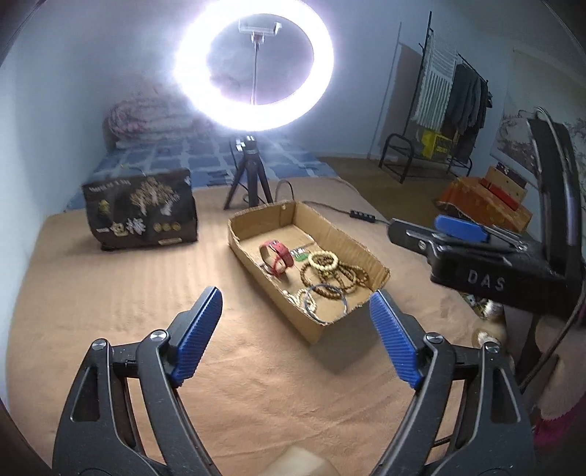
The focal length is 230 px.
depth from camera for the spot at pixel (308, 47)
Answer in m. Depth: 0.291 m.
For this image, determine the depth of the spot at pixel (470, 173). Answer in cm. It's about 231.8 cm away.
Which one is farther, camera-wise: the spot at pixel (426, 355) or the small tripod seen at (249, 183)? The small tripod seen at (249, 183) is further.
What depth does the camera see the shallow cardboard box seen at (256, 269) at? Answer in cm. Around 31.8 cm.
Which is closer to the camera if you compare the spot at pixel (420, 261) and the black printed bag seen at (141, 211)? The nearer one is the black printed bag seen at (141, 211).
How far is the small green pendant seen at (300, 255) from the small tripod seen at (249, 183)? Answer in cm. Somewhere around 17.0 cm.
